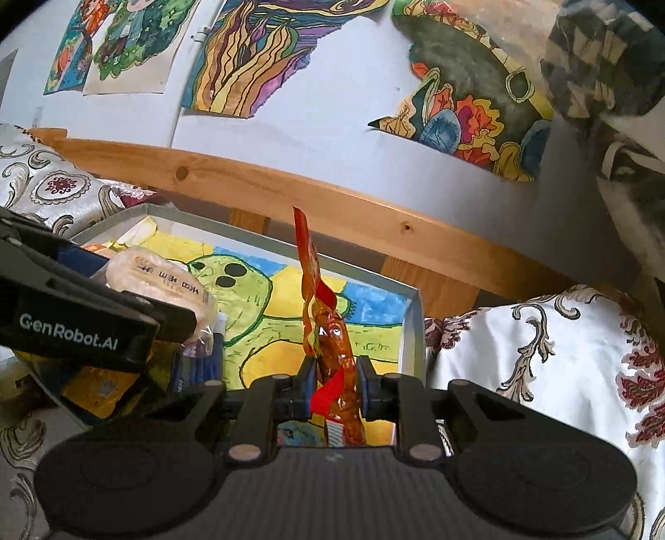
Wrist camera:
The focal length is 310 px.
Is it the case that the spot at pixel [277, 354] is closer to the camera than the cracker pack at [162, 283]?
no
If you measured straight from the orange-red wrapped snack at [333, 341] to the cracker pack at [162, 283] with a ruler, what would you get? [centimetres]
Around 10.1 centimetres, point to point.
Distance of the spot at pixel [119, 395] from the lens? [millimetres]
Looks like 140 millimetres.
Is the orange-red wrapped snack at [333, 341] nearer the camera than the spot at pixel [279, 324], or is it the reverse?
The orange-red wrapped snack at [333, 341] is closest.
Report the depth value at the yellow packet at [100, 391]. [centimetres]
About 13.5 centimetres.
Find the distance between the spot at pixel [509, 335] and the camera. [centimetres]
It's roughly 23.3 centimetres from the lens.
